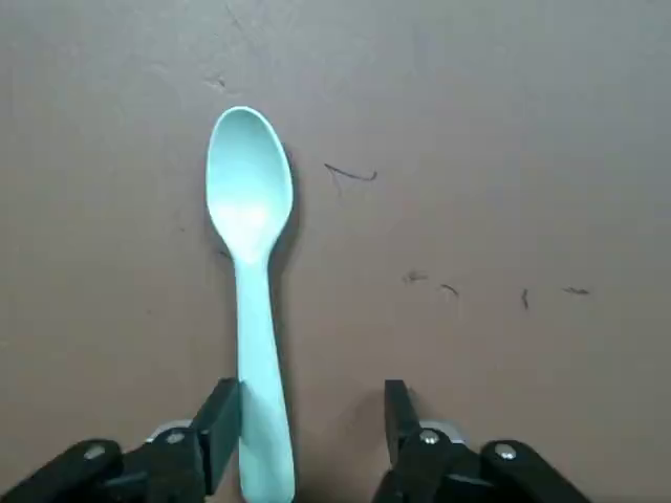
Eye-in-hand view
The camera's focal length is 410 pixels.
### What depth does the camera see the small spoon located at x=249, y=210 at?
About 15.4 cm from the camera.

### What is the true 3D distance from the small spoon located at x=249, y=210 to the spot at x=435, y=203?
Somewhere around 7.1 cm.

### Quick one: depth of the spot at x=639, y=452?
Its depth is about 15.2 cm.

